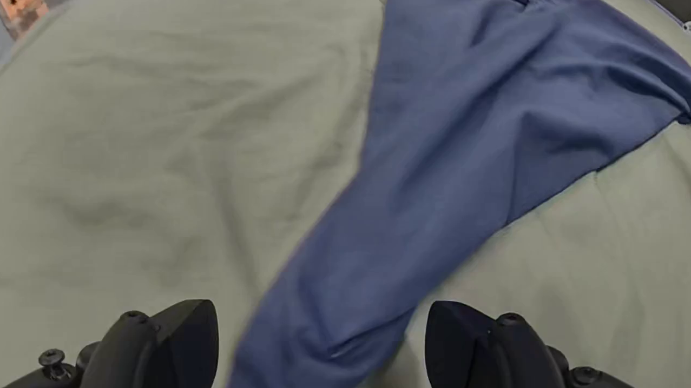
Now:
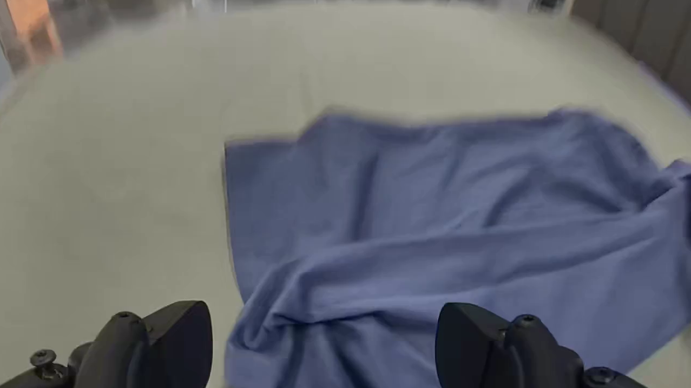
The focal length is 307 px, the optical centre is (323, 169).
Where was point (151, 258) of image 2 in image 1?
[245, 66]
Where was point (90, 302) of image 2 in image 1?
[182, 107]
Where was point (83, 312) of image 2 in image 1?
[174, 116]
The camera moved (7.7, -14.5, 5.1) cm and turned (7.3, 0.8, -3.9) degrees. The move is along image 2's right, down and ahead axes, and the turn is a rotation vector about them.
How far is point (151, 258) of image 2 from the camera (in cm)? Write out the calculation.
In image 1: (245, 66)
Lens distortion: too large to triangulate
Estimated depth ≈ 23.6 cm
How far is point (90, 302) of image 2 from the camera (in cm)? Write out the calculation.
In image 1: (182, 107)
Lens distortion: too large to triangulate
Estimated depth ≈ 19.9 cm
